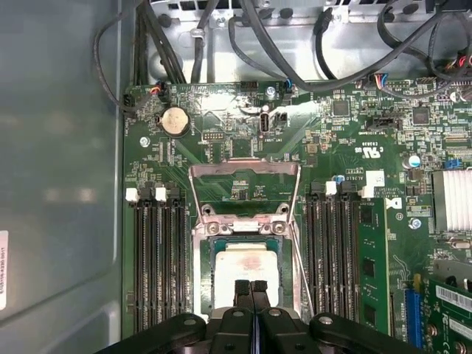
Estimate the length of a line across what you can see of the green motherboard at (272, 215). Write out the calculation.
Physical size ≈ 22.5 cm
Edge pixels: (123, 215), (435, 216)
Size in the image = √((435 - 123)² + (216 - 215)²) = 312 px
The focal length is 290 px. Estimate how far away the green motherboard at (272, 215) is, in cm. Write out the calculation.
Distance from the camera = focal length · physical size / size in the image = 290 · 22.5 / 312 = 20.9 cm
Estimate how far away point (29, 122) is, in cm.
12.8
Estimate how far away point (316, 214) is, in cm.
20.8
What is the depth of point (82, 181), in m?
0.17
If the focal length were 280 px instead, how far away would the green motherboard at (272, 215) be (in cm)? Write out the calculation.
Distance from the camera = focal length · physical size / size in the image = 280 · 22.5 / 312 = 20.2 cm
